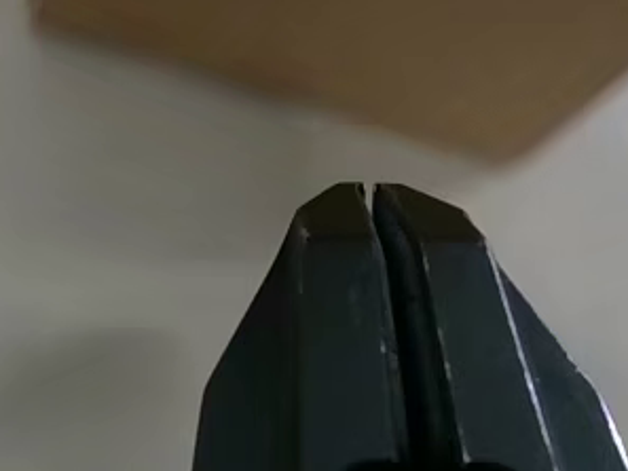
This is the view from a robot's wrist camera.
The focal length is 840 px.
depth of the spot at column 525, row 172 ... 5.9 in.
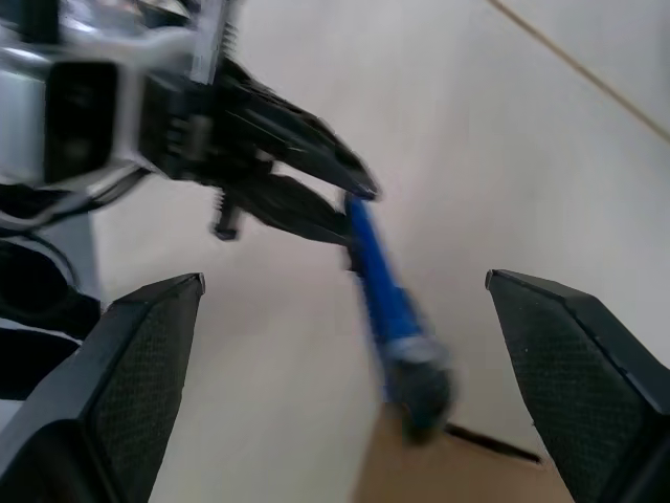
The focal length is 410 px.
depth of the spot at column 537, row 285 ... 3.3 in.
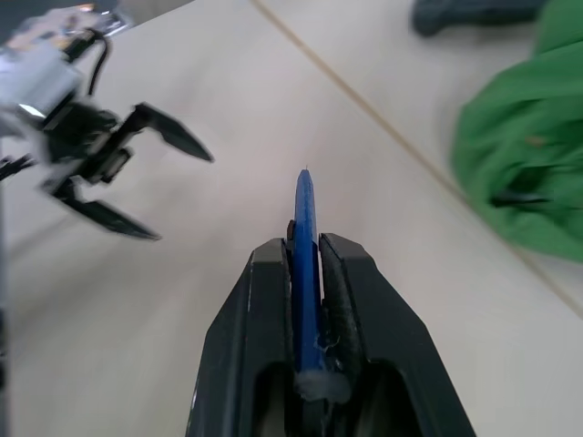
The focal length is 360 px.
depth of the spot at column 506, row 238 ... 10.9 in.
